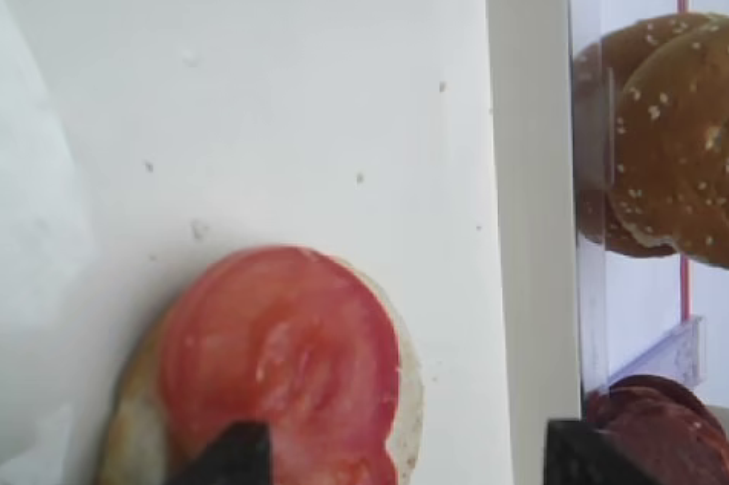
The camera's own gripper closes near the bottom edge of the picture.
(1) Vertical misalignment, gripper frame, to the red tomato slice at 277,337: how much and which way?
Solution: up: 1.0 centimeters
(2) The red tomato slice at 277,337 — left of the gripper or not?
Solution: yes
(3) If the end effector travels 1.6 centimeters straight along where it's pointed, does it stop short of the red tomato slice at 277,337?
Solution: yes
